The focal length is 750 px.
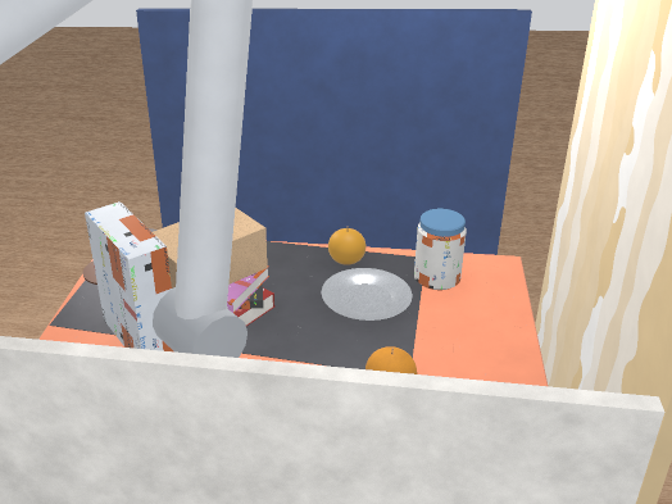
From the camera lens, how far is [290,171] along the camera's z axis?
1.79 m

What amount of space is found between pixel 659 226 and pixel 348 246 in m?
0.61

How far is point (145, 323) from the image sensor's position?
1111mm

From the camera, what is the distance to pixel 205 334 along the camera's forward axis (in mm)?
942

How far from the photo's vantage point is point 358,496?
0.83 meters

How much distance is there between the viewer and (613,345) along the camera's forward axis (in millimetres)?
1029

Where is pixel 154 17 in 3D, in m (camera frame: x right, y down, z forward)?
(-0.400, -0.519, 1.615)

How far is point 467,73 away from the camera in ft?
5.35

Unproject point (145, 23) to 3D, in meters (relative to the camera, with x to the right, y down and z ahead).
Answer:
(-0.422, -0.509, 1.625)

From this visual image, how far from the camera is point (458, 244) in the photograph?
131.6cm

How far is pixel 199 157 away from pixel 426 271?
596mm

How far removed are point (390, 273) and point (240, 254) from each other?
29.4 centimetres

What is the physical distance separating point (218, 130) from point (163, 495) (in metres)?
0.43

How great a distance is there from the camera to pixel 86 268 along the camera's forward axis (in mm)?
1393

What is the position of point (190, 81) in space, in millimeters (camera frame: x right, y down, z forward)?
(-164, -192, 831)

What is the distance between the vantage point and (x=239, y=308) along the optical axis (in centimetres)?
125.2
